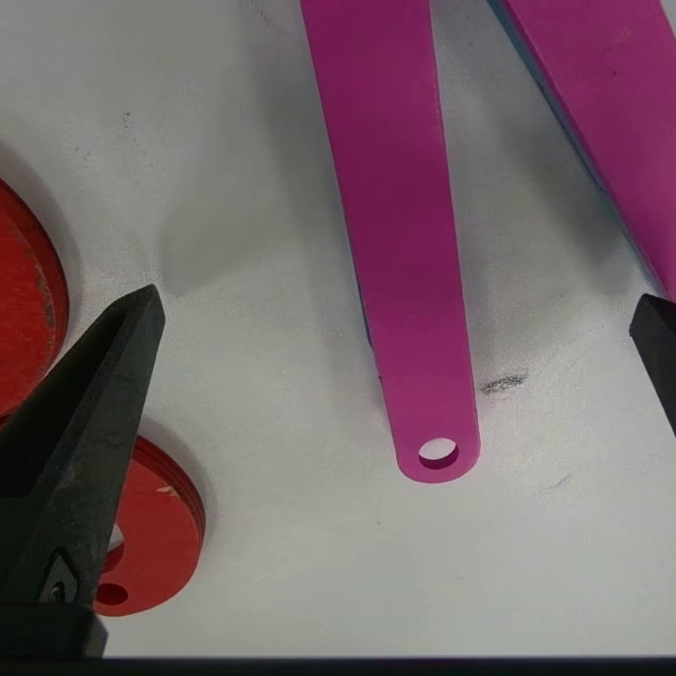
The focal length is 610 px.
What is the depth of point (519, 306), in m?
0.14
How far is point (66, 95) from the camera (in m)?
0.11
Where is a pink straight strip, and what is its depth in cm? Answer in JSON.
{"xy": [368, 34], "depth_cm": 9.5}
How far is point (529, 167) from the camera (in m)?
0.12
